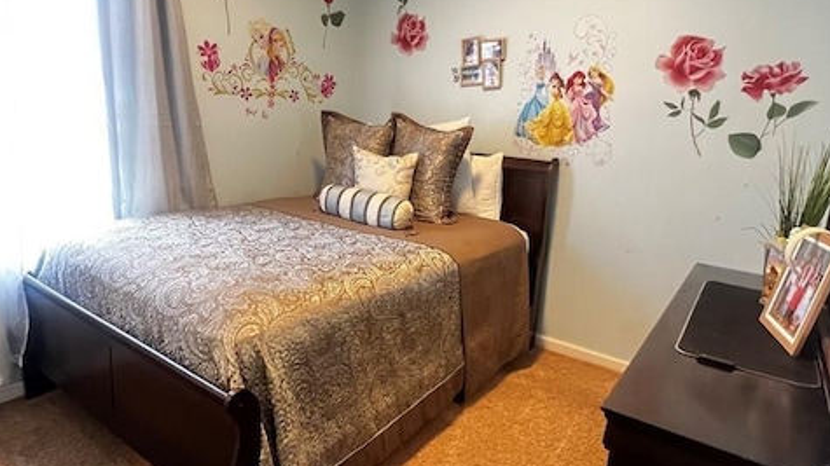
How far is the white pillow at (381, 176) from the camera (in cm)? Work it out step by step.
Opposite edges: (353, 162), (415, 169)
Physical size: about 31.2 cm
Size in pixels = sqrt((415 - 353)^2 + (169 - 162)^2) = 62 px
Focal length: about 510 px
Depth = focal length * physical size / size in pixels = 510 * 31.2 / 62 = 256.6 cm
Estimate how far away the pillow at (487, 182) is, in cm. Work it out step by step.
Opposite edges: (487, 154), (487, 219)
Physical size: about 33.8 cm
Size in pixels = 219 - 154 = 65 px
Depth = focal length * physical size / size in pixels = 510 * 33.8 / 65 = 265.2 cm
